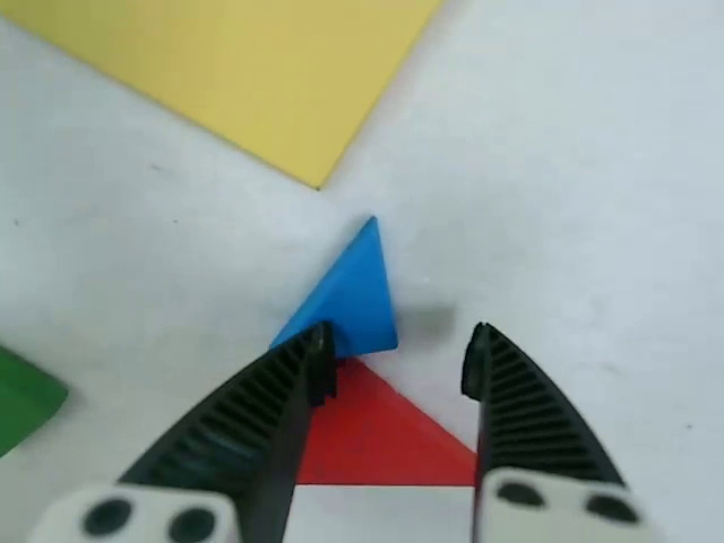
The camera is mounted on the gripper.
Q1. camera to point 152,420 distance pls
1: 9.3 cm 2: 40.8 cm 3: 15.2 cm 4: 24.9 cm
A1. 3

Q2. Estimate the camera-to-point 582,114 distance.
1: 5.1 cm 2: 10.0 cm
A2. 2

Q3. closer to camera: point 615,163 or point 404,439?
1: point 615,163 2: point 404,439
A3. 1

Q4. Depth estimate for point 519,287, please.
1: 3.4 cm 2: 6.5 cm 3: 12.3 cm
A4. 3

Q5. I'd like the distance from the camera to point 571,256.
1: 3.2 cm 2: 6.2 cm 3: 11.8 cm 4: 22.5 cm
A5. 3

